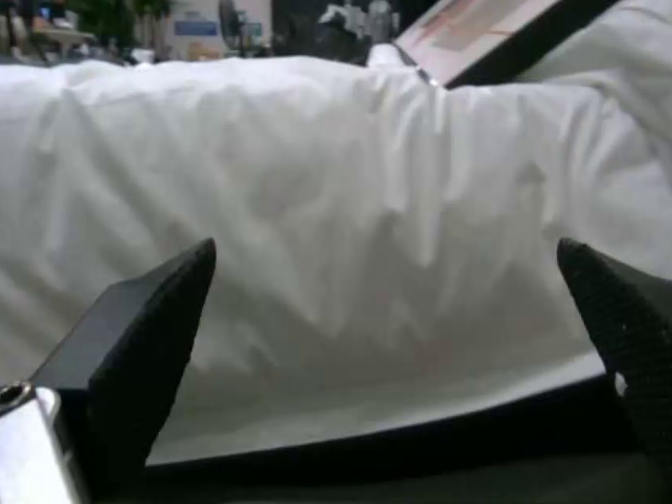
camera-to-point (17, 342) distance: 37.4 cm
distance point (17, 342) to point (165, 303): 38.6 cm
greater camera distance (point (165, 303), point (503, 184)): Point (503, 184)
